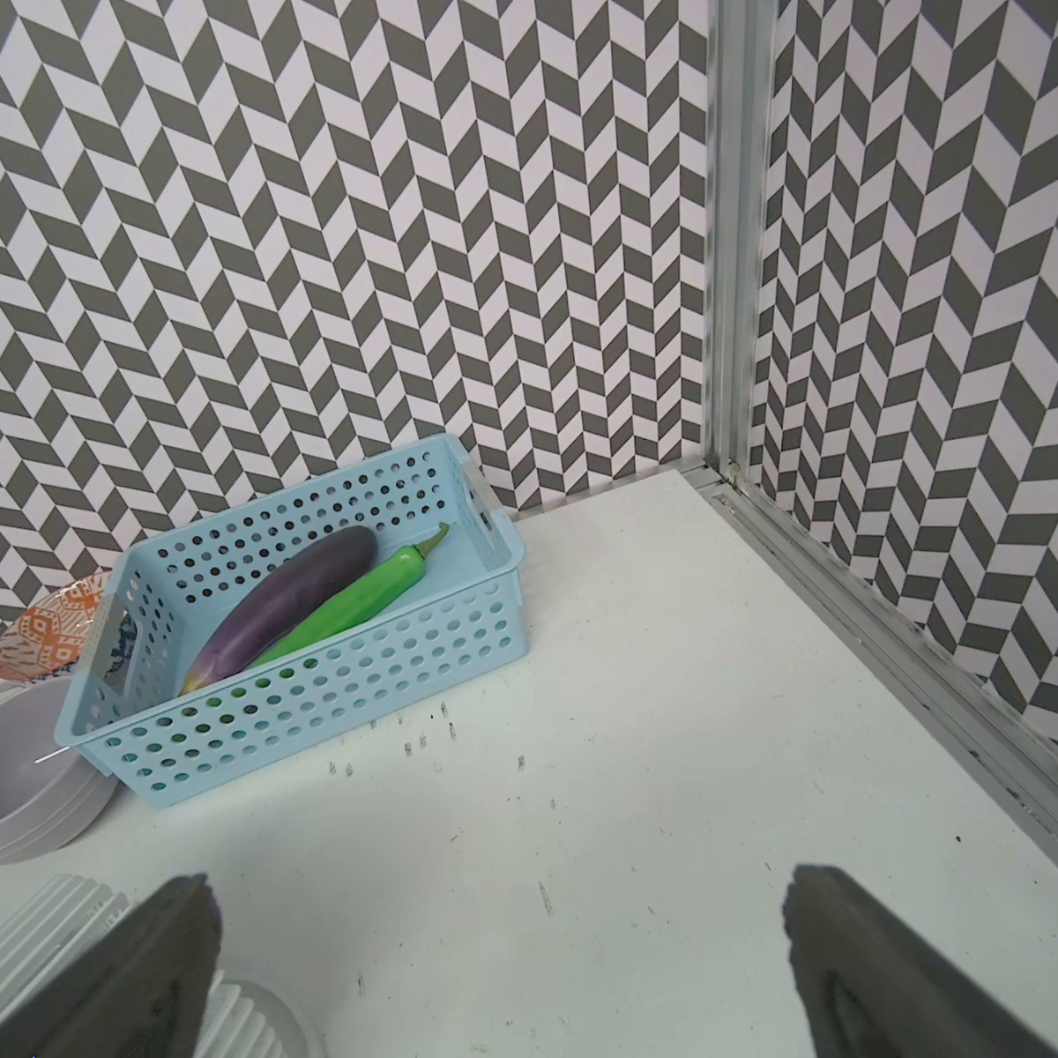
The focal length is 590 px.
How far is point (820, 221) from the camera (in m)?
0.409
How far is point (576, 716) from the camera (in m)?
0.379
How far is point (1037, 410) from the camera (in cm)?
30.3
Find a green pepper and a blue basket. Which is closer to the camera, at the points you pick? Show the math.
Green pepper: at (371, 592), depth: about 46.9 cm
Blue basket: at (171, 743), depth: about 35.9 cm
Depths: 35.9 < 46.9
Closer to the camera: blue basket
